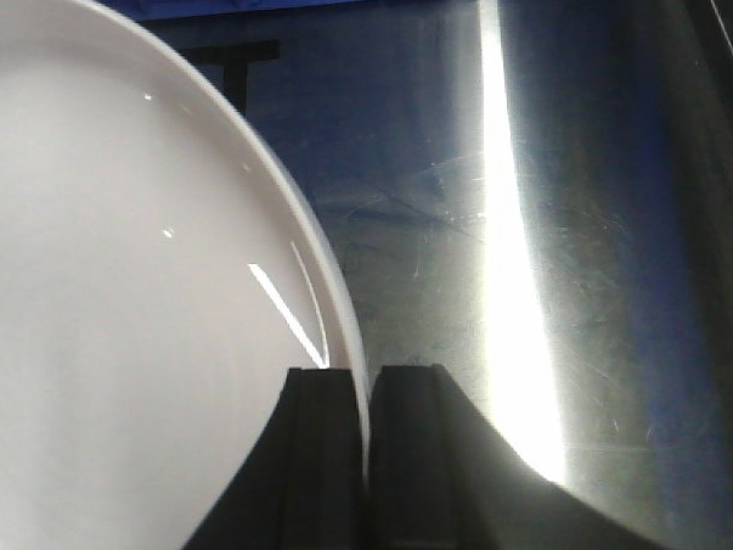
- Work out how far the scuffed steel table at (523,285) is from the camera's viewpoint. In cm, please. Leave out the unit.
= 31.6
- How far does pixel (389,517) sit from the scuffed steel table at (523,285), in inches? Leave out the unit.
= 9.8
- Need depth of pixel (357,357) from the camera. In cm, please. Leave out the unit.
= 11.2
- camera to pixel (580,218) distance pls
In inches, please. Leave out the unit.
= 12.9
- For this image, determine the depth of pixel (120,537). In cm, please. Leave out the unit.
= 16.8
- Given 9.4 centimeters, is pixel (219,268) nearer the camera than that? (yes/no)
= no
